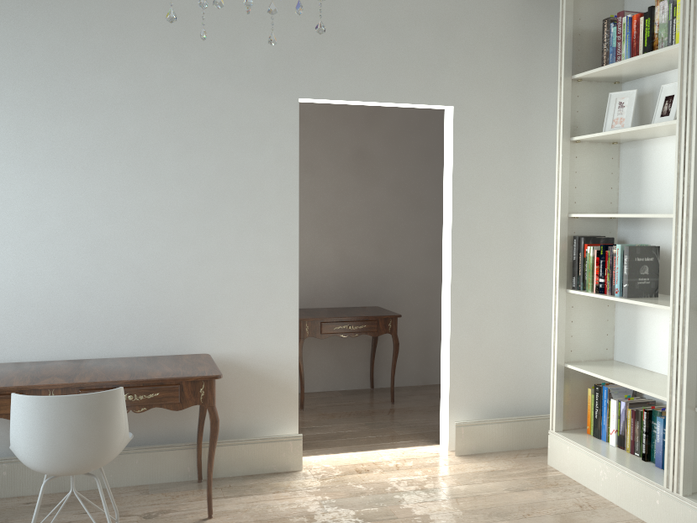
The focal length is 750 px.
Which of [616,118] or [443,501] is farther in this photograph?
[616,118]

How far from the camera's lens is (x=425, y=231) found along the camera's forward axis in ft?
19.7

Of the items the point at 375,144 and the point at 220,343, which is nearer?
the point at 220,343

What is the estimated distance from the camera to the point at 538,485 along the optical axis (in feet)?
12.6

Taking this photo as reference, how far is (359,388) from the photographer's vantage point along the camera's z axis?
5918 millimetres

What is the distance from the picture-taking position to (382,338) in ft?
19.5

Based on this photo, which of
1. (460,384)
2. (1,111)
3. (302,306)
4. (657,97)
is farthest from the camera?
(302,306)

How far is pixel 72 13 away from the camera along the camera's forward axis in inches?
143

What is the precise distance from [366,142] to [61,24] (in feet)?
8.79

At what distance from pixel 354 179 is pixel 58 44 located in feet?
8.69

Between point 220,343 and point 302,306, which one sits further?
point 302,306

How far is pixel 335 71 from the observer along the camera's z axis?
404cm

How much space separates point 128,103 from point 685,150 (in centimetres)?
261

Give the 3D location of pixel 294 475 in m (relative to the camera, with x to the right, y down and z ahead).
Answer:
(-0.29, 1.13, 3.94)

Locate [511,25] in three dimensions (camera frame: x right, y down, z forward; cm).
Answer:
(94, -137, 433)

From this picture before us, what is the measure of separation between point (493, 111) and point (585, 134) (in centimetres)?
56

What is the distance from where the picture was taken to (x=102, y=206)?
374 centimetres

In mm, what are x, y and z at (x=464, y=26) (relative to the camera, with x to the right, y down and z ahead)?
(659, -1336, 4246)

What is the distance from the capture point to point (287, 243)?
13.2 feet

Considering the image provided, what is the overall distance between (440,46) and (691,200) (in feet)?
5.66

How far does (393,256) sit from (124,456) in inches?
111

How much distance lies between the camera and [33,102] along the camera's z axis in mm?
3613

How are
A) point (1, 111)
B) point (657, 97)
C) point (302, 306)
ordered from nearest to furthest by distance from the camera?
1. point (1, 111)
2. point (657, 97)
3. point (302, 306)
